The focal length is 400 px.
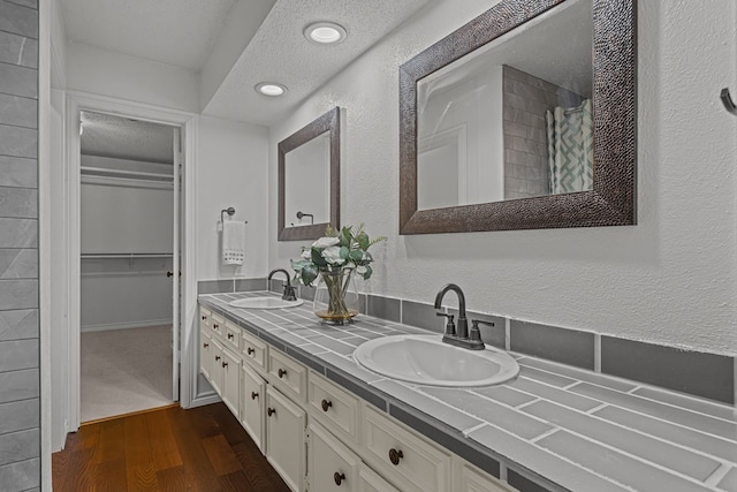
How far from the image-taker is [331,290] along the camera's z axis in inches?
68.2

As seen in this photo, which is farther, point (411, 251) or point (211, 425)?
point (211, 425)

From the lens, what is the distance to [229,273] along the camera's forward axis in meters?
2.91

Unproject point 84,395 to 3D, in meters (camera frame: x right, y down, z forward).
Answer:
(-2.10, 1.11, 2.99)

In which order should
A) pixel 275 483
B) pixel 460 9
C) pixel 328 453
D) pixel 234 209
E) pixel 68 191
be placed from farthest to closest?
pixel 234 209, pixel 68 191, pixel 275 483, pixel 460 9, pixel 328 453

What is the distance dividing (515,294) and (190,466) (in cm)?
188

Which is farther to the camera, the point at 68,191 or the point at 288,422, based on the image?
the point at 68,191

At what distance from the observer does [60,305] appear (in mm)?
2309

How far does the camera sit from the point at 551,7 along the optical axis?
1.12 meters

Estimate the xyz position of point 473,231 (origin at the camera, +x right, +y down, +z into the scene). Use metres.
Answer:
(0.35, -0.05, 1.35)

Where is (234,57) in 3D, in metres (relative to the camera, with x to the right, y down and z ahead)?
(-0.70, -0.98, 2.10)

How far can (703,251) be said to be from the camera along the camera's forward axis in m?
0.83

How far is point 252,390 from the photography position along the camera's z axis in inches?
71.9

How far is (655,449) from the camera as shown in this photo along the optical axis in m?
0.63

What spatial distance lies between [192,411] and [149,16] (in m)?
2.44

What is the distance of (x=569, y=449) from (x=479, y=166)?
3.02 feet

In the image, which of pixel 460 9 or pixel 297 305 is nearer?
pixel 460 9

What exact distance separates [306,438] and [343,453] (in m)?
0.27

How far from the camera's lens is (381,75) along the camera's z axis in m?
1.84

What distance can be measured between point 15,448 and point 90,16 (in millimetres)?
2125

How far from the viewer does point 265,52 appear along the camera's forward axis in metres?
1.94

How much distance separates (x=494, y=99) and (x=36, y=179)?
5.10 feet

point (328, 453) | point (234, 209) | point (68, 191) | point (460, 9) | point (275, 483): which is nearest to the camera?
point (328, 453)
